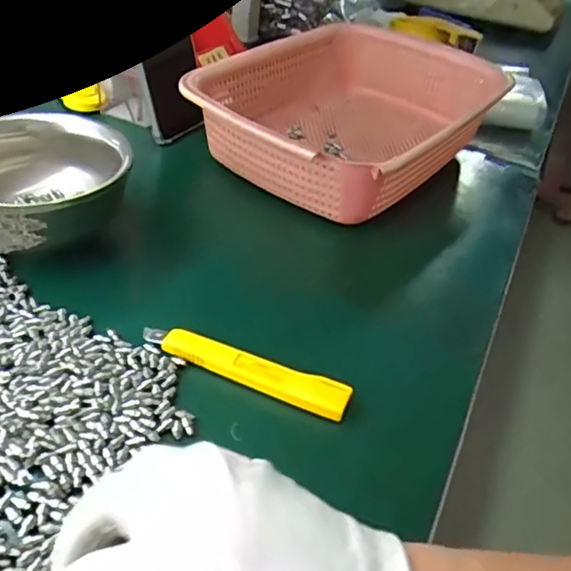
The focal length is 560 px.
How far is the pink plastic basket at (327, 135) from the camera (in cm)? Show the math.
Opposite edges: (223, 165), (494, 64)
True size across the line of sight: about 27.8 cm
Size in the image = sqrt((494 - 223)^2 + (165 - 64)^2) = 289 px
Distance from the camera = focal length * true size / size in the image = 560 * 27.8 / 289 = 53.9 cm
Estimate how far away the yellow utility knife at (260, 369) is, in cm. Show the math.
Opposite edges: (143, 336), (347, 405)
True size across the line of sight: about 12.5 cm
Size in the image = sqrt((347 - 143)^2 + (405 - 336)^2) = 215 px
Distance from the camera = focal length * true size / size in the image = 560 * 12.5 / 215 = 32.6 cm
